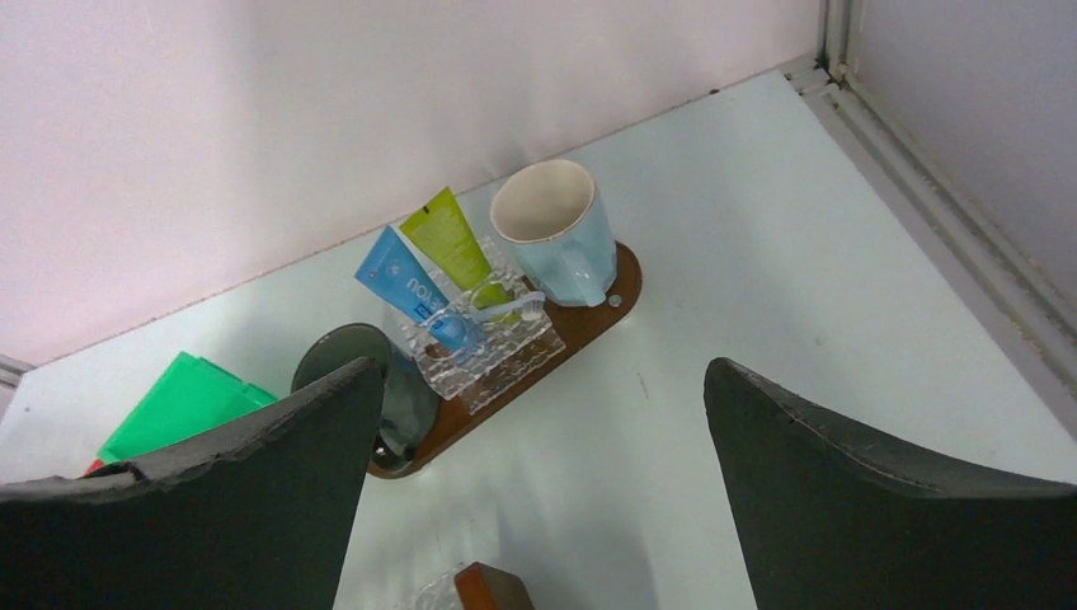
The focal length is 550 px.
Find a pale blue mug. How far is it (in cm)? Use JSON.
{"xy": [548, 212], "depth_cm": 43.4}
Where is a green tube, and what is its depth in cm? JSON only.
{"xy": [436, 228], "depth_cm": 39.5}
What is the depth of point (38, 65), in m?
0.497
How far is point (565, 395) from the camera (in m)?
0.463
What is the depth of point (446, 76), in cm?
56.2
